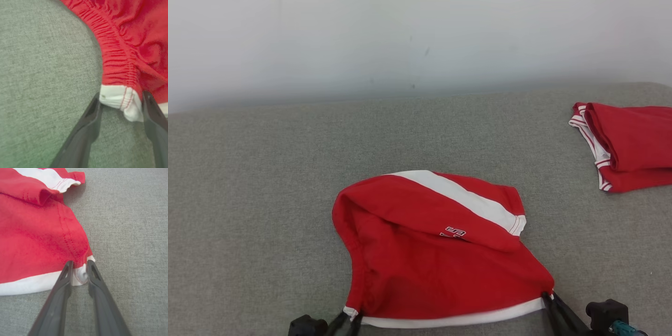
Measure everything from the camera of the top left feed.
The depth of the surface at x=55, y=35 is 0.133 m.
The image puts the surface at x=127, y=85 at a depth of 0.093 m.
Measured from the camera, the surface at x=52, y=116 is 0.098 m away.
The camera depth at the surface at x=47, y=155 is 0.086 m.
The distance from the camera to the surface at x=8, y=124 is 0.098 m.
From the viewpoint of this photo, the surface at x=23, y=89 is 0.109 m away.
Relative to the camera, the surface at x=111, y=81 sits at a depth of 0.097 m.
